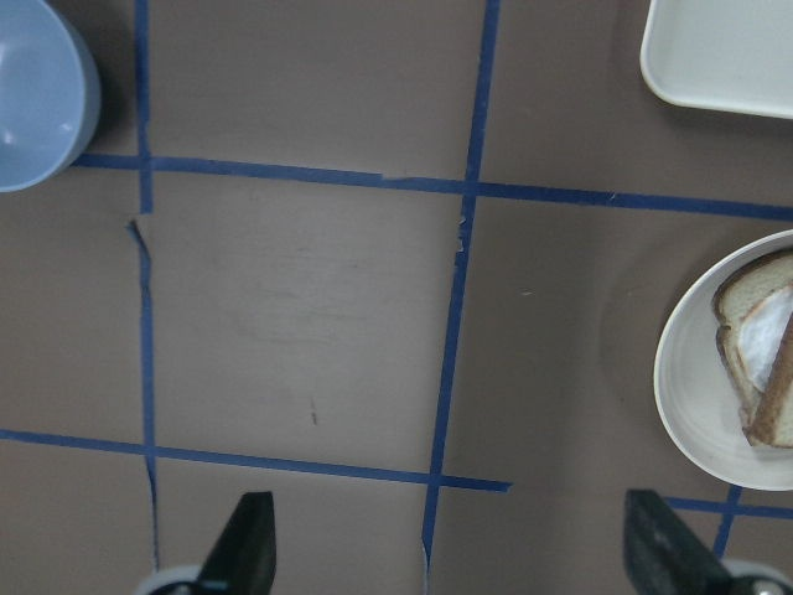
Q: how much further forward from the gripper tips to the bread at (752,303)
Answer in metres.
A: 0.218 m
Q: On which side, left or right, of the fingers is the bread at (752,303)?
A: Right
Q: Find the gripper-frame vertical offset from the pointing axis to the bread at (752,303). Answer in metres.
A: 0.032 m up
Q: how much further does the gripper need to advance to be level with the plate at (695,393)
Answer in metres.
A: 0.250 m
Q: How far to the left or right of where the gripper is pointing is the plate at (695,393)? Answer in metres.
A: 0.201 m to the right
